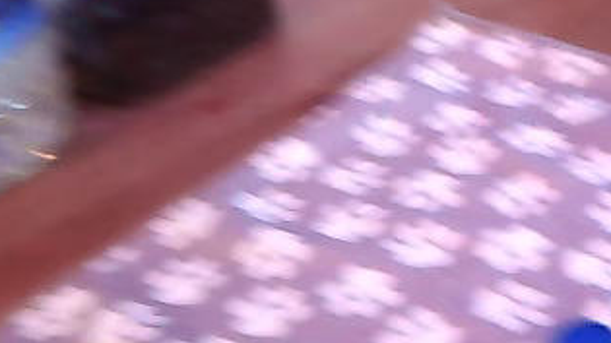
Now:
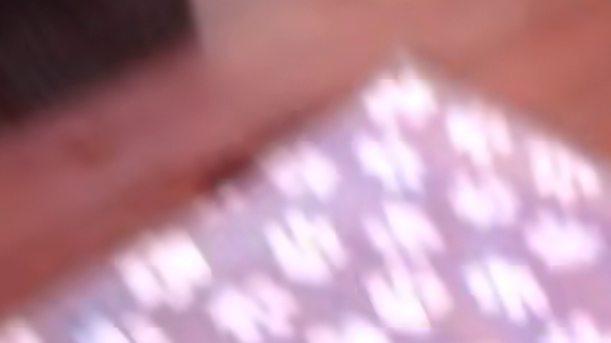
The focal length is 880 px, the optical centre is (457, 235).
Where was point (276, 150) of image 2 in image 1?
[350, 82]
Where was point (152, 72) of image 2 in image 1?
[250, 52]
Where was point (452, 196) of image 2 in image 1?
[489, 92]
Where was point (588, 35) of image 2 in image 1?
out of view
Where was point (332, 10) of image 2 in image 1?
out of view
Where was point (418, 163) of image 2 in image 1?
[461, 74]
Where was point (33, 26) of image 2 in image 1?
[164, 18]
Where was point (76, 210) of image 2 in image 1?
[213, 137]
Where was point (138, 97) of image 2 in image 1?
[243, 68]
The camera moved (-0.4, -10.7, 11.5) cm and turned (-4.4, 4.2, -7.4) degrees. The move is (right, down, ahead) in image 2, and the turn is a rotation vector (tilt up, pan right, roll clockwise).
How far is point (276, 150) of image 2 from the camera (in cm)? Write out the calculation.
Match in image 1: (350, 82)
Lens distortion: small
With the camera's turn undone = (350, 82) rotated by (4.4, -4.2, 7.4) degrees = (307, -8)
Shift in y = -8 - 150 = -158 px
Pixels from centre = -8 - 235 = -243 px
Depth = (focal length * move down - pixels from centre * move ahead) / shift = (880 * (-10.7) - (-243) * 11.5) / (-158) = (-9416 - (-2794.5)) / (-158) = -6621.5 / (-158) = 41.9 cm
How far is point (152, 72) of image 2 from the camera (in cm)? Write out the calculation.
Match in image 1: (250, 52)
Lens distortion: small
With the camera's turn undone = (250, 52) rotated by (4.4, -4.2, 7.4) degrees = (207, -55)
Shift in y = -55 - 72 = -127 px
Pixels from centre = -55 - 235 = -290 px
Depth = (focal length * move down - pixels from centre * move ahead) / shift = (880 * (-10.7) - (-290) * 11.5) / (-127) = (-9416 - (-3335)) / (-127) = -6081 / (-127) = 47.9 cm
